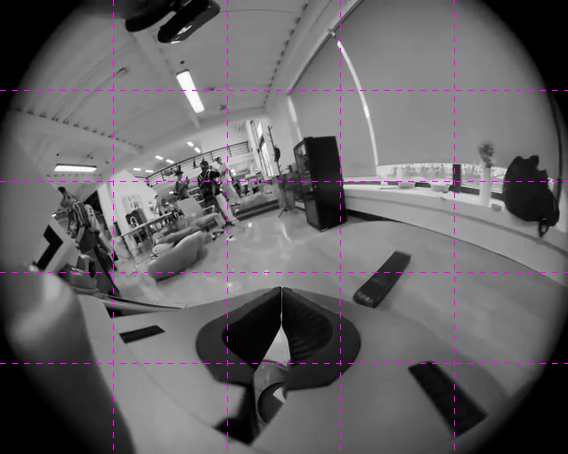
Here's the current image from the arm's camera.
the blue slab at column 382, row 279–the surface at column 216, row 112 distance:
14 ft
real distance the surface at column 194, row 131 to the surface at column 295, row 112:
8 ft
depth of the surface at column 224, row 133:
13 ft
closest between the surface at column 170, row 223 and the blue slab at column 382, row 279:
the blue slab at column 382, row 279
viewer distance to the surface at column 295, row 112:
8 ft
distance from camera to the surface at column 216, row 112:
8 ft
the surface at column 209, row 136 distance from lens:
13 ft
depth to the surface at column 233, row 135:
14 ft
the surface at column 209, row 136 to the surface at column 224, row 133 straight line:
2 ft
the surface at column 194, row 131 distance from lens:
9 ft
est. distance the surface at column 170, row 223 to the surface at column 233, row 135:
12 ft
